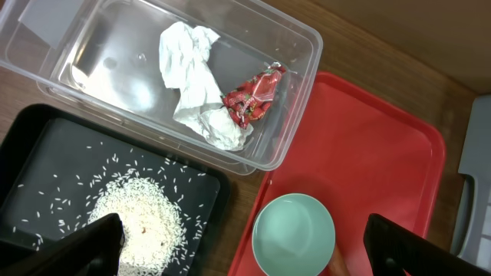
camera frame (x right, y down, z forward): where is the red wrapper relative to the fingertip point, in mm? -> (4, -88, 260)
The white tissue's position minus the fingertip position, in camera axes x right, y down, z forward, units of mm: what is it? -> (-79, -164, 240)
